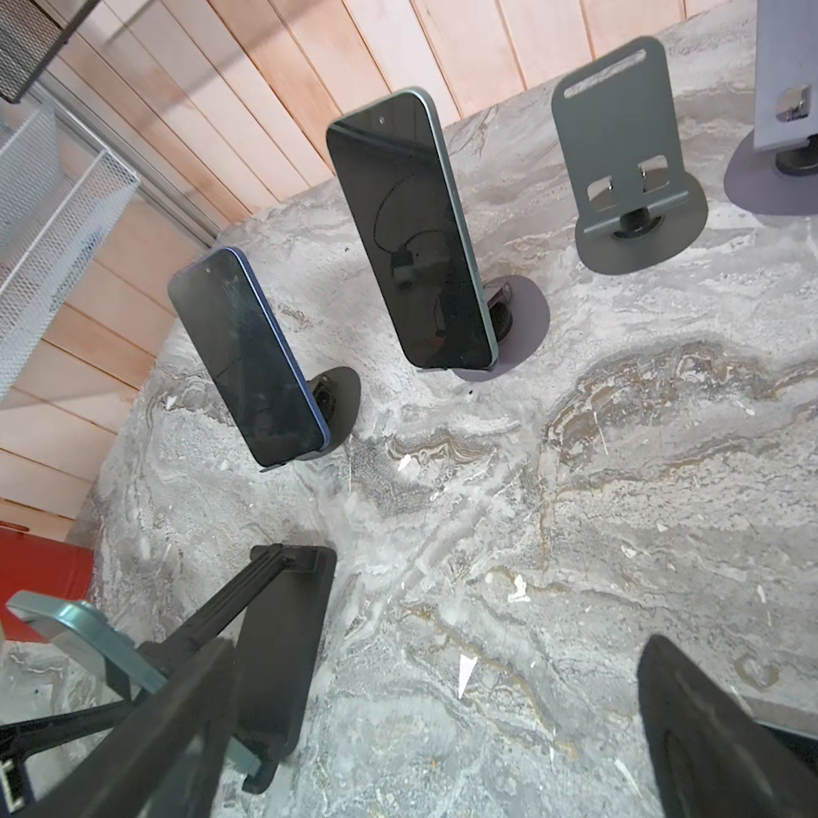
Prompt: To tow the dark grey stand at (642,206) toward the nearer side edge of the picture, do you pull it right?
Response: yes

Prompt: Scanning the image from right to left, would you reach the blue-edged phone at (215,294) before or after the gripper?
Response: after

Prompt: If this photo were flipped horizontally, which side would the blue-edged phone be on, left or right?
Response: right

